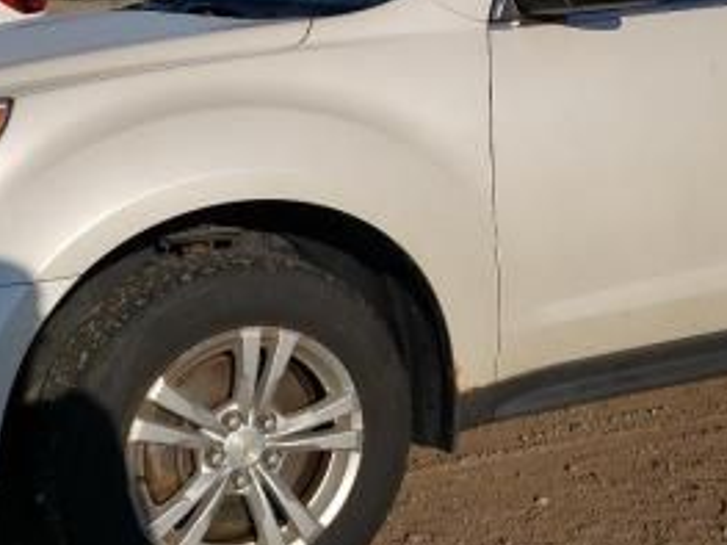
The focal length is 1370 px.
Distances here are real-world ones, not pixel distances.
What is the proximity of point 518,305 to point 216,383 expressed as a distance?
0.74m

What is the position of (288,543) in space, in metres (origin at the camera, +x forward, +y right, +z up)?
(3.17, -0.17, -0.61)

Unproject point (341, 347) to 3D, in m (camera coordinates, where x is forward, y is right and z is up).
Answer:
(3.12, -0.05, -0.17)

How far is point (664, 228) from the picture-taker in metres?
3.41

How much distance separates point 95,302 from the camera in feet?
9.75

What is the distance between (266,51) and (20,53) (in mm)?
596

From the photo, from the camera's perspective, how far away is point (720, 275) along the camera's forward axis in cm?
352

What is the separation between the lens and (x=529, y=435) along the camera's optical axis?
431 centimetres

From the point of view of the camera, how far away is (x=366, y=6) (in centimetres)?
327

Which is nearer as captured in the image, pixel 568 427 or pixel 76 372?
pixel 76 372

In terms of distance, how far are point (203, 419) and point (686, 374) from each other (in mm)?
1308

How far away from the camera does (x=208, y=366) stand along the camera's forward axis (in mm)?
3108

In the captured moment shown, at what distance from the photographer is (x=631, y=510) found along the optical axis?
3.72m

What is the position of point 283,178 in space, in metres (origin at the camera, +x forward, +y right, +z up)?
(3.02, -0.17, 0.21)

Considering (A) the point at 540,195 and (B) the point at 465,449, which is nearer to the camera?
(A) the point at 540,195

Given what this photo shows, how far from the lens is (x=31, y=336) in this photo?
9.37 feet

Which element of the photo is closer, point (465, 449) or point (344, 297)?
point (344, 297)

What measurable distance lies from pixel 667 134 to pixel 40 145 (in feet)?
4.94

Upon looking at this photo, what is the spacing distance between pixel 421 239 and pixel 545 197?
334 mm

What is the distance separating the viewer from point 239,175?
2.98m

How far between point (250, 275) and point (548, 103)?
2.75 ft
